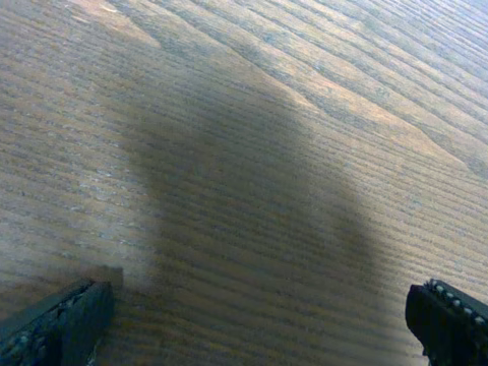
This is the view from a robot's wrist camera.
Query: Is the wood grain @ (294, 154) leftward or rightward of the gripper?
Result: Right
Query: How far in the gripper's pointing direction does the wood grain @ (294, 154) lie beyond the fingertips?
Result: Roughly 6.0 cm
